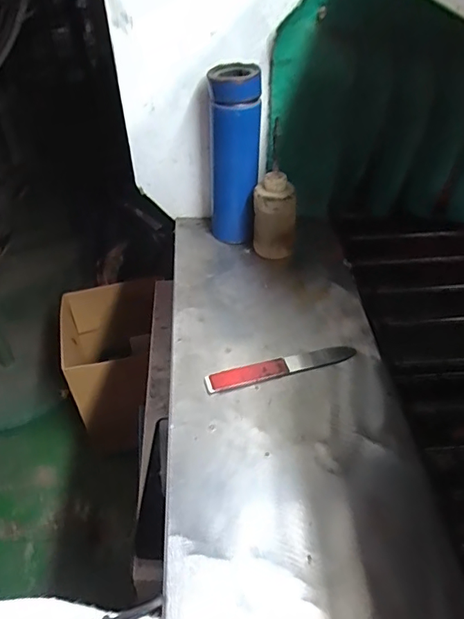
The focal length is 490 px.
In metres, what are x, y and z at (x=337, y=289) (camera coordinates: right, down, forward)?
(0.132, -0.025, 0.614)

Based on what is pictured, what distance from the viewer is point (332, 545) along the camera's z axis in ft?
1.295

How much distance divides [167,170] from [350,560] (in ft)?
1.798

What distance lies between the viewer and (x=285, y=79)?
0.627 meters

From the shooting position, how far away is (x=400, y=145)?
679 mm

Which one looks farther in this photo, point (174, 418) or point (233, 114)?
point (233, 114)

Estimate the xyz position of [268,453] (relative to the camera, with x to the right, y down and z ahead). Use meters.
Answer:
(0.034, 0.134, 0.459)

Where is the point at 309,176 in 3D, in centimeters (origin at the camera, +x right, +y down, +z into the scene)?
(11.1, -19.0, 70.4)

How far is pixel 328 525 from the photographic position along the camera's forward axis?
0.407 m

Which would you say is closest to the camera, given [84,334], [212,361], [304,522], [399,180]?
[304,522]

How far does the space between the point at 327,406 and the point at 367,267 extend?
273 millimetres

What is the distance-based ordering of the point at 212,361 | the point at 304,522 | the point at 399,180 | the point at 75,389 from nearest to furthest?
the point at 304,522, the point at 212,361, the point at 399,180, the point at 75,389

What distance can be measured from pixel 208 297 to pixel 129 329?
731 millimetres

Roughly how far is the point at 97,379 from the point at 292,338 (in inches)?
23.44

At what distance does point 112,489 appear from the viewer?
3.944 feet

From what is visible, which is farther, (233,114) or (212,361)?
(233,114)

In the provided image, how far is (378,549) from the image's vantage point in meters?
0.391

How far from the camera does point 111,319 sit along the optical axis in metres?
1.253

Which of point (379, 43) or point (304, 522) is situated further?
point (379, 43)

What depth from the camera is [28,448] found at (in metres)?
1.259

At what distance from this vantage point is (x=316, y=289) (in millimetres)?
625

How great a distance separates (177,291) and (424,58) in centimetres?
41.8

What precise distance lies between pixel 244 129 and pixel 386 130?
0.201 metres
